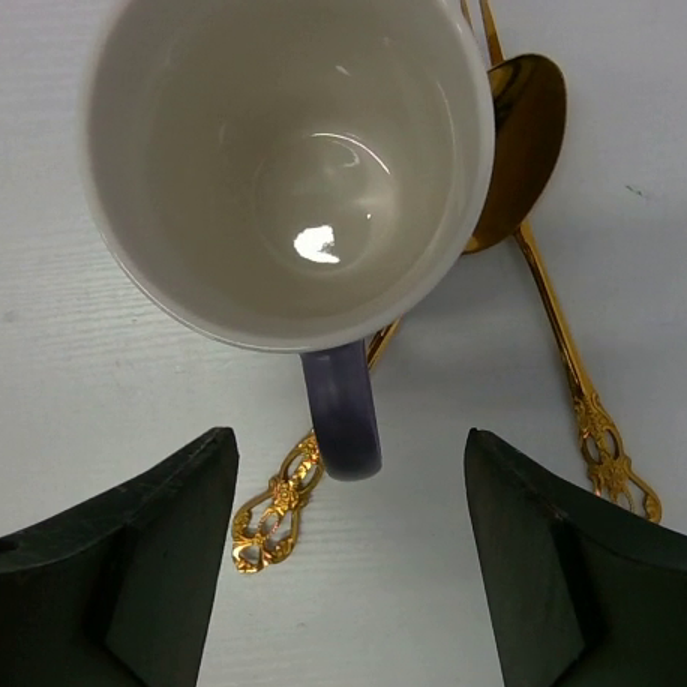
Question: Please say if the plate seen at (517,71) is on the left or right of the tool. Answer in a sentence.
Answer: I can't spot any plate.

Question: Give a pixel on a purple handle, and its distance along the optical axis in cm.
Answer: (341,413), 13.4 centimeters

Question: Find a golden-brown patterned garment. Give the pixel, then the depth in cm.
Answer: This photo doesn't show any golden-brown patterned garment.

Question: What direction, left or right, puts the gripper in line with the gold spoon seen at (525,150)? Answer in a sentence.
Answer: With the gripper as reference, the gold spoon seen at (525,150) sits to the right.

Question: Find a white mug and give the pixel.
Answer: (285,165)

